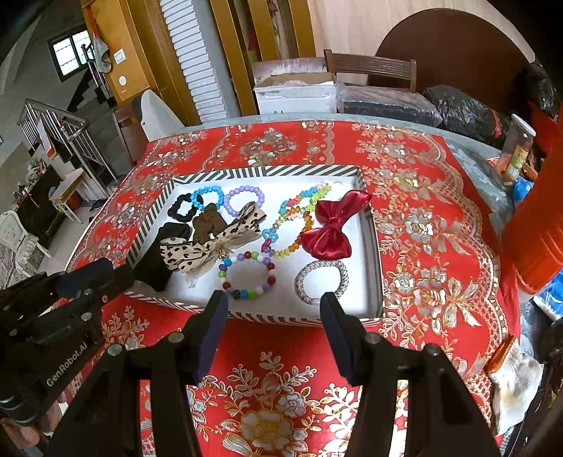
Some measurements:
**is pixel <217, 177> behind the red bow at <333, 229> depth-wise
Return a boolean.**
True

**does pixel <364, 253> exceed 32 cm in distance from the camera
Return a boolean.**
False

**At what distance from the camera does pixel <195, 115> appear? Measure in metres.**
About 1.065 m

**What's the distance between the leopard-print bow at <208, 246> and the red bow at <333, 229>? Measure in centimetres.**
About 15.7 cm

